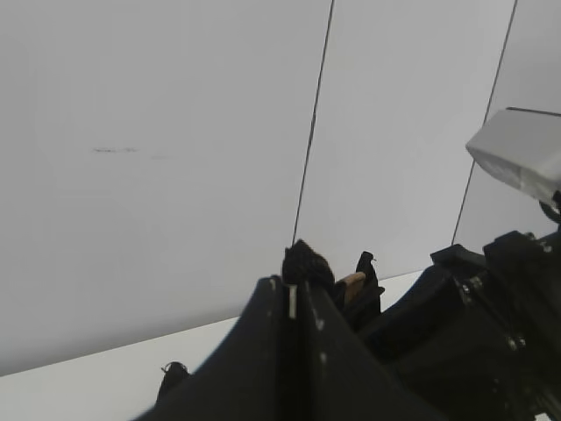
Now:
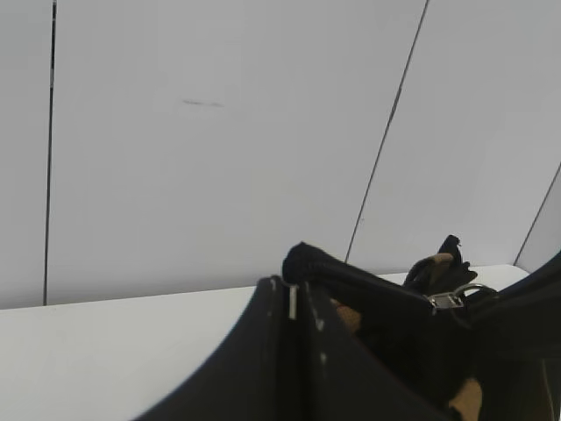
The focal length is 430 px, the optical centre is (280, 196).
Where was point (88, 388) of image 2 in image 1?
out of view
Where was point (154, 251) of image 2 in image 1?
[80, 311]
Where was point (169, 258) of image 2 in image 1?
[97, 316]
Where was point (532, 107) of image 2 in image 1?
[438, 121]
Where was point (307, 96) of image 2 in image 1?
[223, 133]
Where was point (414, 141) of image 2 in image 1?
[335, 165]
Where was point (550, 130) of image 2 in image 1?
[458, 140]
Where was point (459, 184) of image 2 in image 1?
[384, 200]
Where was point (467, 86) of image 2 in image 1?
[376, 109]
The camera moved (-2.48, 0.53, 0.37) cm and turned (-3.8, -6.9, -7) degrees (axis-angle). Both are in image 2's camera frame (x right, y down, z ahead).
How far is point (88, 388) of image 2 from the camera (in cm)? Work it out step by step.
Same point in image 1: out of view, so can't triangulate
Depth by eye ≈ 35.7 cm
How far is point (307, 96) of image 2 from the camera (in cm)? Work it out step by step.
Same point in image 1: (223, 133)
Lens distortion: small
Corrected for the turn = (223, 133) rotated by (3.8, 6.9, 7) degrees = (284, 101)
Parallax in x = 284 - 307 = -23 px
Pixels from centre = 284 - 280 = 4 px
Depth = (focal length · move right - pixels from centre · move ahead) / parallax = (430 · (-2.48) - 4 · 0.37) / (-23) = (-1066.4 - 1.48) / (-23) = -1067.88 / (-23) = 46.4 cm
